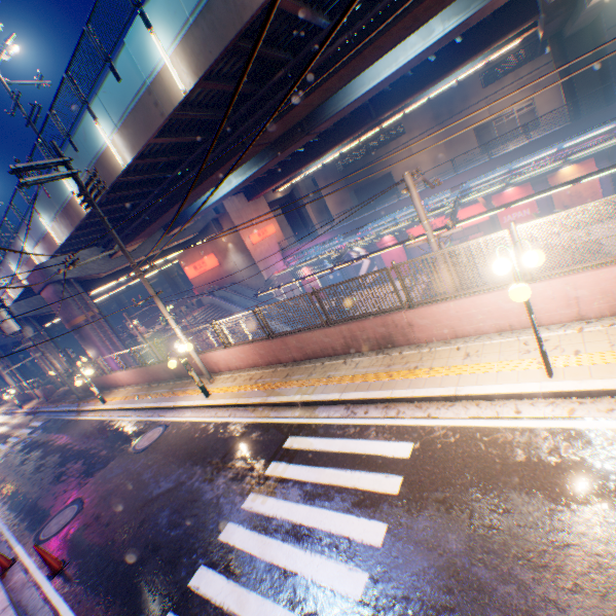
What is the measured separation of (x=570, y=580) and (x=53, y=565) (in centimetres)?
1000

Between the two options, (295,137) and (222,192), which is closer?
(295,137)

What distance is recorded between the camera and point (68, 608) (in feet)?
20.8

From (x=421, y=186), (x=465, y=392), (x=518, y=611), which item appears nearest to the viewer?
(x=518, y=611)

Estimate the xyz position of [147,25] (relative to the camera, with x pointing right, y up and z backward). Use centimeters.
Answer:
(-502, 884, -1042)

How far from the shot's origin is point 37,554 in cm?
856

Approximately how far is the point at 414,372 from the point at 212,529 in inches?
210

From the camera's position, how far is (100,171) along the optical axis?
15.2 metres

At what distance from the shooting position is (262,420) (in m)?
9.29

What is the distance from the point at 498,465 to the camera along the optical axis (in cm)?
486

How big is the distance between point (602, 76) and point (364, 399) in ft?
117

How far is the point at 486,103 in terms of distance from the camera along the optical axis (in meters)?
39.9

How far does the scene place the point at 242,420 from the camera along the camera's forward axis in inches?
388

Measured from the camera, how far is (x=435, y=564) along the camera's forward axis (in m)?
4.10

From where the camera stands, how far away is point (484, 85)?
39569mm

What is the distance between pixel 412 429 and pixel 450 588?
270 cm

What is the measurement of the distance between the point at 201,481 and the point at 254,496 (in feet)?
6.80

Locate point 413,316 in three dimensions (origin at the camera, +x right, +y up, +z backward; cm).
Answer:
(262, -21, -816)

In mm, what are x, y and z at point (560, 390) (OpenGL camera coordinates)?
(4054, -1325, -5273)

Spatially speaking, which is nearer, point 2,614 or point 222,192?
point 2,614

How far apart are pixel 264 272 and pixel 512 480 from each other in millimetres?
33641

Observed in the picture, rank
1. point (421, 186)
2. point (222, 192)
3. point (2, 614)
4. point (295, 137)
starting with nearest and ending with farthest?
point (2, 614)
point (295, 137)
point (222, 192)
point (421, 186)

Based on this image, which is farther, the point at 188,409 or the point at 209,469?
the point at 188,409
